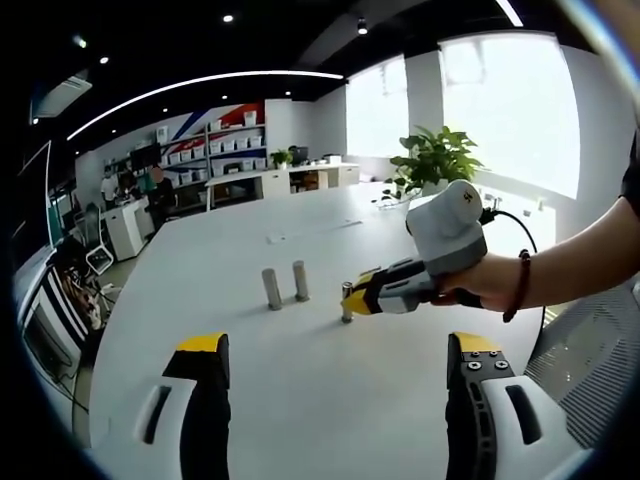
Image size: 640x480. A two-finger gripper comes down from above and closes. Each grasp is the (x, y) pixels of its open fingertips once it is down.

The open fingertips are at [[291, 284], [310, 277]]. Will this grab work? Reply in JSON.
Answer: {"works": true}

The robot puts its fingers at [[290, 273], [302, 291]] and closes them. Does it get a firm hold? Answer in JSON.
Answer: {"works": true}

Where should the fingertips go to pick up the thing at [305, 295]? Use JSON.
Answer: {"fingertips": [[287, 282], [312, 279]]}

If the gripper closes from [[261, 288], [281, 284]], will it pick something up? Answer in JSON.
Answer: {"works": true}

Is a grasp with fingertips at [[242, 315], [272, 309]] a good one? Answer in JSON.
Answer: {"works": false, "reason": "misses"}

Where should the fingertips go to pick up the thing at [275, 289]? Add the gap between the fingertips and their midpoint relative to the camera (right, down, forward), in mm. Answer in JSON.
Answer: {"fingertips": [[258, 291], [284, 285]], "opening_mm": 41, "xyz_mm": [-92, 68, 304]}

